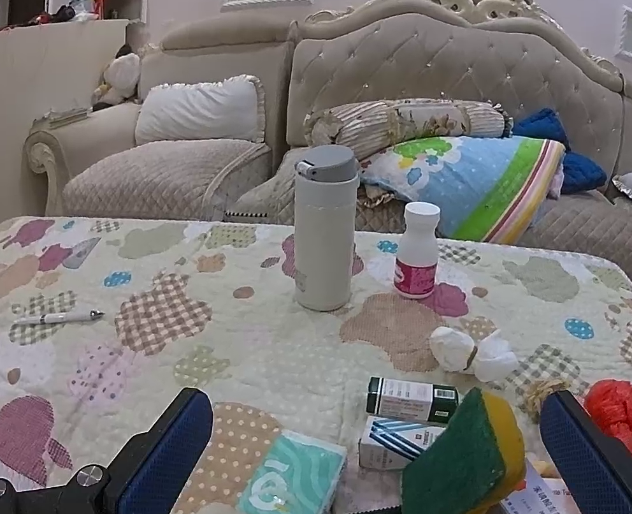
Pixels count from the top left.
How far is the spot at pixel (330, 326) away from the spot at pixel (266, 89)? Give it in inches.
Answer: It comes to 59.8 in.
Tell me the distance between the camera and the spot at pixel (211, 41). Give it in inches.
Answer: Roughly 65.5 in from the viewpoint.
What's the distance to the spot at pixel (208, 342) from the camera position? Give it in inches.
Answer: The spot at pixel (208, 342) sits about 15.4 in away.
How much distance lies between the spot at pixel (211, 41) and the spot at pixel (208, 342), point to point? Give it in inches.
Answer: My estimate is 69.0 in.
Figure out whether the spot at pixel (266, 89) or the spot at pixel (430, 315) is nearer the camera.
Answer: The spot at pixel (430, 315) is closer.
